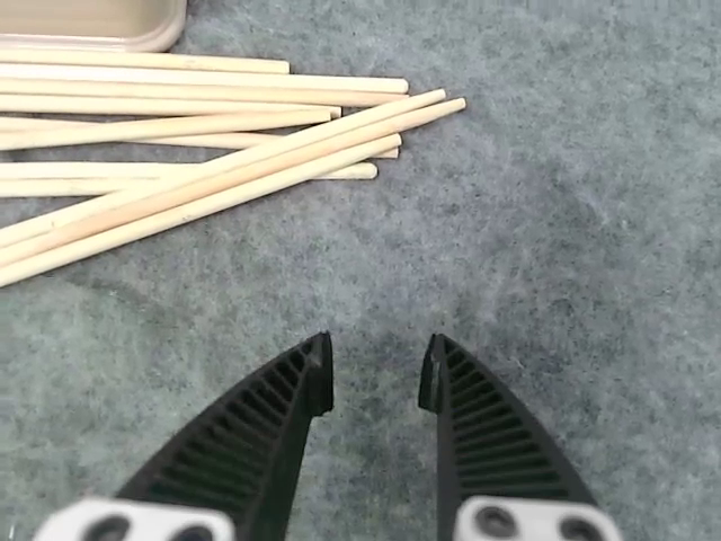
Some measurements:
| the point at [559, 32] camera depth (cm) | 20.3 |
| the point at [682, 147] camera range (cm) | 19.1 |
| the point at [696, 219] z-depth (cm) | 18.2 |
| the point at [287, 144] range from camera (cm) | 17.2 |
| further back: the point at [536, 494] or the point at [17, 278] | point at [17, 278] |
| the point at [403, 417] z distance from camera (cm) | 15.1 |
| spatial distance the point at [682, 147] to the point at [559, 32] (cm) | 6.5 |
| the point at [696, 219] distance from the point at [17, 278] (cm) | 22.4 |
